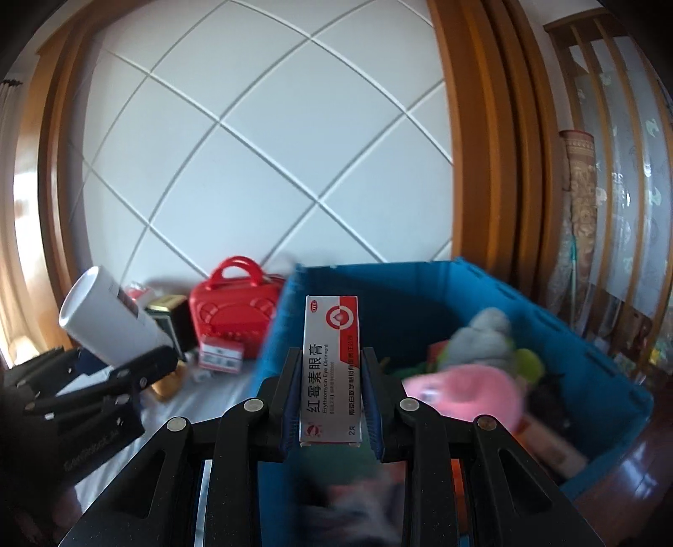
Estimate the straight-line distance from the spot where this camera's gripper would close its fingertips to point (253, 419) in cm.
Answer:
6.7

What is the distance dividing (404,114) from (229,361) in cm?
89.2

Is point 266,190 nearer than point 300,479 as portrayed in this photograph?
No

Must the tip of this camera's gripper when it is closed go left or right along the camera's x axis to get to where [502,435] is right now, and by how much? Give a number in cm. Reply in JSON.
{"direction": "right", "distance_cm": 4.7}

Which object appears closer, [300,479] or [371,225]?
[300,479]

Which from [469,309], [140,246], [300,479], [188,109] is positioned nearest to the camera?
[300,479]

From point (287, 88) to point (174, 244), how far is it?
0.614 meters

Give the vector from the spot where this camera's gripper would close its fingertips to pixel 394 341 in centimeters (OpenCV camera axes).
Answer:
(15.9, 10.4, 50.3)

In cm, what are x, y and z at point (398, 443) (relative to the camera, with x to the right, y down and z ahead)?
(1.9, 4.4, 6.1)

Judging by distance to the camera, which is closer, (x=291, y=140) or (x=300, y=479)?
(x=300, y=479)

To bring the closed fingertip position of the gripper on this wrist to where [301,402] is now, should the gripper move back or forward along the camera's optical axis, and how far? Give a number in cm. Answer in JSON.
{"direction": "back", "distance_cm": 3.2}

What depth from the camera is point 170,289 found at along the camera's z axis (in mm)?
792

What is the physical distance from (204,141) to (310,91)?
36.0 cm

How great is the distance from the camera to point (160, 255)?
0.747 meters

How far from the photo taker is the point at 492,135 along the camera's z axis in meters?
0.580

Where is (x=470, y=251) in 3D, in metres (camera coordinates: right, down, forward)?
(0.437, -0.108, 0.724)

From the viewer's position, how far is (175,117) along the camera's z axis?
596mm

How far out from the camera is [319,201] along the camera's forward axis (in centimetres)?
74.7

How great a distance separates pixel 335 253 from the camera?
2.644 feet

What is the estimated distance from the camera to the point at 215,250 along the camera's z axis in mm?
766

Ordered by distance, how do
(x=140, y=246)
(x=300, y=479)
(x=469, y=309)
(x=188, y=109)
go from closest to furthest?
(x=300, y=479) → (x=469, y=309) → (x=188, y=109) → (x=140, y=246)

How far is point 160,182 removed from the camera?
2.182 feet

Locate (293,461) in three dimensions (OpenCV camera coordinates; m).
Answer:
(-0.036, 0.170, 0.207)

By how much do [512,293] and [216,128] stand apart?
871 mm

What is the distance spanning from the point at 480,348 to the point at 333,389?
247mm

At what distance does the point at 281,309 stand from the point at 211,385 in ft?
1.374

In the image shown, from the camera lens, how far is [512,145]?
1.863 feet
